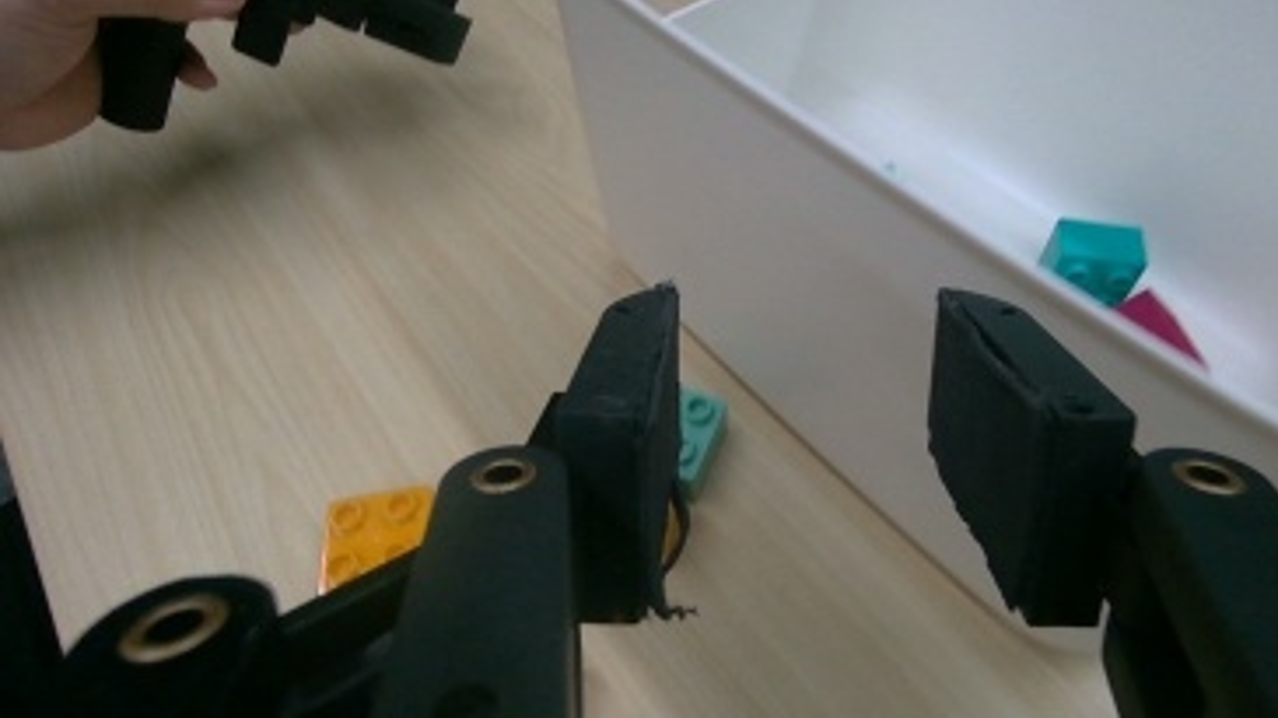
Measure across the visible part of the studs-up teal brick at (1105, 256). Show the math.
Actual size ≈ 3.4 cm
Edge pixels: (1055, 229), (1138, 275)
Size in pixels = sqrt((1138 - 1055)^2 + (275 - 229)^2) = 95 px
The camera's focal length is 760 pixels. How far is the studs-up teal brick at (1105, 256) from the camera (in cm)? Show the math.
Distance = focal length * actual size / size in pixels = 760 * 3.4 / 95 = 27.2 cm
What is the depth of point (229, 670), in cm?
5.2
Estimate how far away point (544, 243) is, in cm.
33.2
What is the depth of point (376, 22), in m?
0.316
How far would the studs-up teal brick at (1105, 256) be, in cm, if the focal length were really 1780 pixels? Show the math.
Distance = focal length * actual size / size in pixels = 1780 * 3.4 / 95 = 63.7 cm
